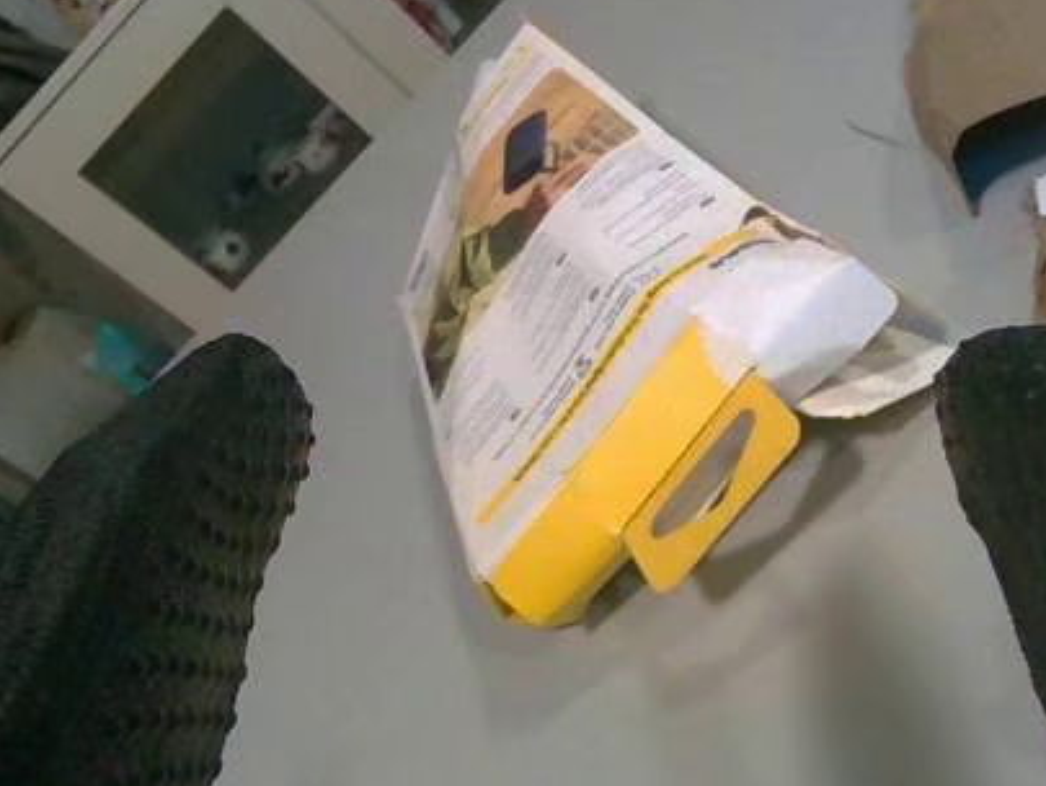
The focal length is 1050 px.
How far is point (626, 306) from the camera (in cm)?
22.8
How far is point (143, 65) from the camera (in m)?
1.029
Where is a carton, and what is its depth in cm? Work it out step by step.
Pixel: (600, 301)
Opposite edges: (467, 563), (738, 185)
Size in the image = √((738 - 467)² + (563 - 185)²) = 465 px
Actual size ≈ 10.4 cm
Distance from the camera = focal length · actual size / size in the image = 1050 · 10.4 / 465 = 23.5 cm
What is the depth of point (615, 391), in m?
0.220
